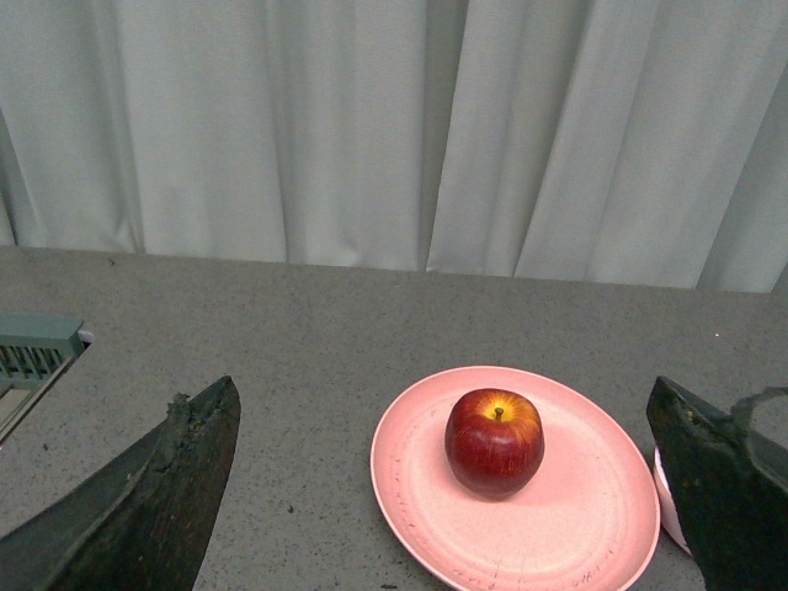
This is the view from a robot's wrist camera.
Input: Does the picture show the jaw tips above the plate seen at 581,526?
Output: Yep.
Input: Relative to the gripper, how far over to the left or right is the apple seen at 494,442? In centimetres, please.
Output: Around 6.4 centimetres right.
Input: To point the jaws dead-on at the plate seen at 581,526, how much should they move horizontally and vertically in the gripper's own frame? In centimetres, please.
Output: The gripper should go 13.7 centimetres right and 27.3 centimetres down.
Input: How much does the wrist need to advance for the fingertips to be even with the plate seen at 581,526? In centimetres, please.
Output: Roughly 16.2 centimetres.
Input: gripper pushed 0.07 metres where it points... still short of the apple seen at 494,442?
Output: Yep
